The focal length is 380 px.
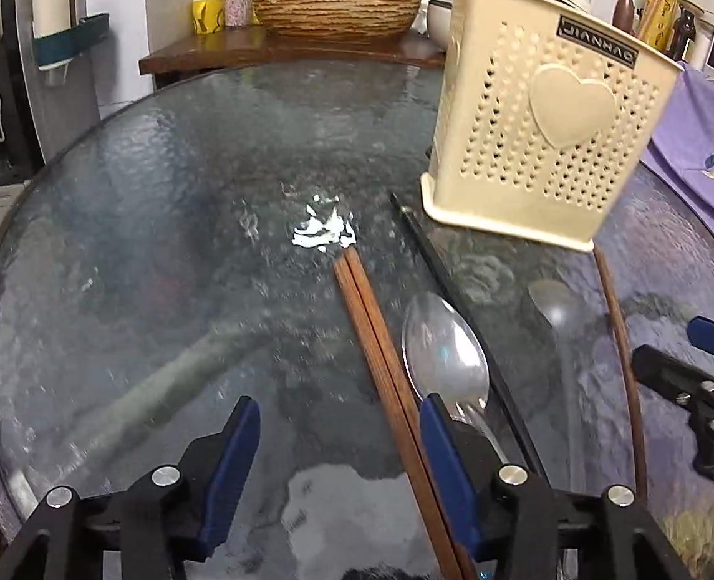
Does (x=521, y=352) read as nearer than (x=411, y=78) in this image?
Yes

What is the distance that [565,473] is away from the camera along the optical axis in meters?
0.134

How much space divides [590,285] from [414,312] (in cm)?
14.0

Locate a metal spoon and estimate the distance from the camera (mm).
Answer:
(446, 358), 152 mm

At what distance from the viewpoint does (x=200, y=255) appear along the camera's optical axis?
20.2 centimetres

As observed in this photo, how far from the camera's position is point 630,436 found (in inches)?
5.80

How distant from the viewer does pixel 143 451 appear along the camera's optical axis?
0.124 meters

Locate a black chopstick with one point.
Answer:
[462, 307]

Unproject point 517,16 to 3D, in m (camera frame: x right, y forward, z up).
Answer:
(0.081, 0.141, 0.136)

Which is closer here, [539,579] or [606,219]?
[539,579]

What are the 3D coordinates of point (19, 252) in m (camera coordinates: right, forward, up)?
(-0.234, 0.188, 0.029)

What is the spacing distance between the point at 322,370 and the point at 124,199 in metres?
0.198

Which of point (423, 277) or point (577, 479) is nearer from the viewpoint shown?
point (577, 479)

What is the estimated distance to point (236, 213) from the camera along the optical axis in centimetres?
23.1

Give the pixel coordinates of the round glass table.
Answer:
(125,234)

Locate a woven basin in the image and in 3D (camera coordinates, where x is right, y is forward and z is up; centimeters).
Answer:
(337, 9), at (-3.2, 58.7, 53.6)

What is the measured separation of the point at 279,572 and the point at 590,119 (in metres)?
0.261

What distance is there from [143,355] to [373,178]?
200 mm

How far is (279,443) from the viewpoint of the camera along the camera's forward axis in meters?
0.136

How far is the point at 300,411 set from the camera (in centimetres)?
14.6

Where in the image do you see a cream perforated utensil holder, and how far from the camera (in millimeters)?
(542, 134), 188 millimeters

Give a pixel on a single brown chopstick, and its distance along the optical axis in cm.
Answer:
[623, 358], 17.6 cm

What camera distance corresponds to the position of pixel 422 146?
1.084 feet
